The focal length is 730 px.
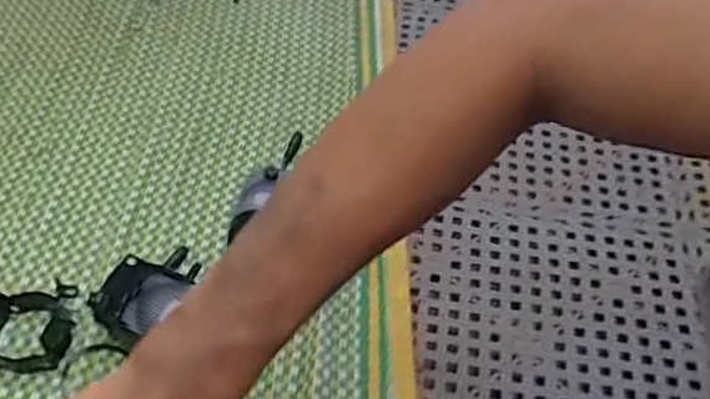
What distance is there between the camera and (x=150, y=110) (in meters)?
0.96

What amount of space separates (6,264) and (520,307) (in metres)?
0.58

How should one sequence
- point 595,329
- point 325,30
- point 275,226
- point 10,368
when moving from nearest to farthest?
point 275,226, point 10,368, point 595,329, point 325,30

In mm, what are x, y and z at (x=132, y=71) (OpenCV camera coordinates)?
(-313, -180, 1012)

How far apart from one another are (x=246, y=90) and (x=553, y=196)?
0.43 m

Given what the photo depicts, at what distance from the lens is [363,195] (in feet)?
1.15

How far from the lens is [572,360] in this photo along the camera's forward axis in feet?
2.52

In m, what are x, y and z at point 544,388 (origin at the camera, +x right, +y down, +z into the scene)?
(0.190, 0.191, 0.748)

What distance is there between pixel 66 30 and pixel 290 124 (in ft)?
1.27

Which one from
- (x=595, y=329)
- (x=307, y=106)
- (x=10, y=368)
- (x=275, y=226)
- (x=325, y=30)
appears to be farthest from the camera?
(x=325, y=30)

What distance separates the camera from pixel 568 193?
900 mm

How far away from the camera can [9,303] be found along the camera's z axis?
73.1cm

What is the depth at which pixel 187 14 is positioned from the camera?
1.10 m

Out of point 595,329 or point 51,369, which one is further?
point 595,329

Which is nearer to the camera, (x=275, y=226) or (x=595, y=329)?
(x=275, y=226)

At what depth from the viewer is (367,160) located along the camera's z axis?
343 millimetres

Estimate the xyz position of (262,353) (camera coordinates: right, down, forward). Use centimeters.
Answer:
(-4.6, 7.7, 35.9)

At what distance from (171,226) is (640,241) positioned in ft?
1.79

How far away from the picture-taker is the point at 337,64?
3.425ft

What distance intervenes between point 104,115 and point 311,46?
31.4 cm

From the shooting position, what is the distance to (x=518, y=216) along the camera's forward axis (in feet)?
2.91

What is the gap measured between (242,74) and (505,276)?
1.499 feet

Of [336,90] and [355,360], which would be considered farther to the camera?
[336,90]
